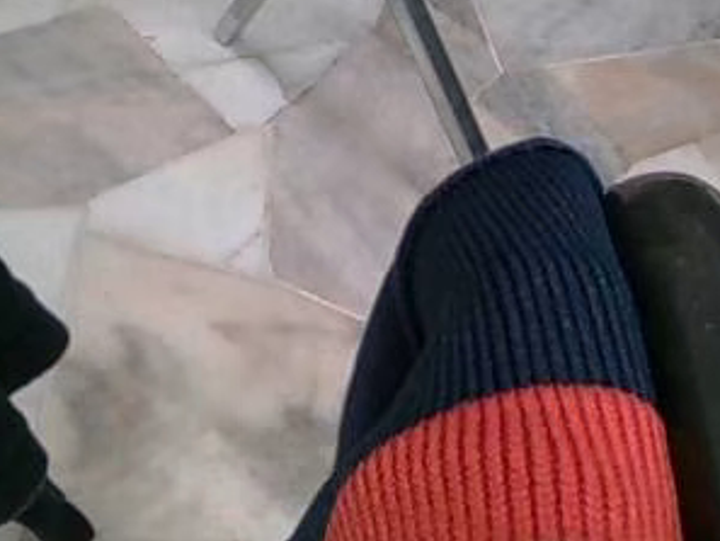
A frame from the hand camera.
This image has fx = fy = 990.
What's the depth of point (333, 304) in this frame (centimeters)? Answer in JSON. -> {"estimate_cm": 87.7}
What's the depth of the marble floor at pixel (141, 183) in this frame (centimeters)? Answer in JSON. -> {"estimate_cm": 94.8}
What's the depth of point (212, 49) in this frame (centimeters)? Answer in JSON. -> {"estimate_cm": 104.2}
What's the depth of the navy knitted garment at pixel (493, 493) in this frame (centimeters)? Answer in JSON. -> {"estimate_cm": 6.0}
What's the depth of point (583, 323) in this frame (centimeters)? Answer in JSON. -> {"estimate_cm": 6.4}
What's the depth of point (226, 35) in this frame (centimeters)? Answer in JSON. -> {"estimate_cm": 103.2}
